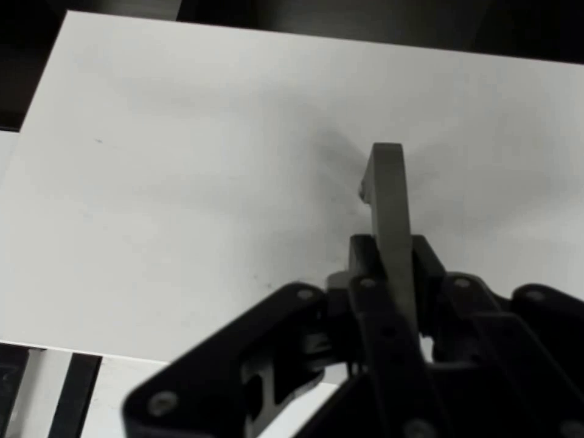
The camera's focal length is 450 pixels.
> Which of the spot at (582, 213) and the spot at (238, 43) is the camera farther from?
the spot at (238, 43)
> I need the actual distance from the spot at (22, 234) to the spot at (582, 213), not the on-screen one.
25.0 centimetres
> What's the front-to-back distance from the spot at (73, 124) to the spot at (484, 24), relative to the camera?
40.5 centimetres
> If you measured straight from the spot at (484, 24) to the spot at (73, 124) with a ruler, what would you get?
60.0 centimetres
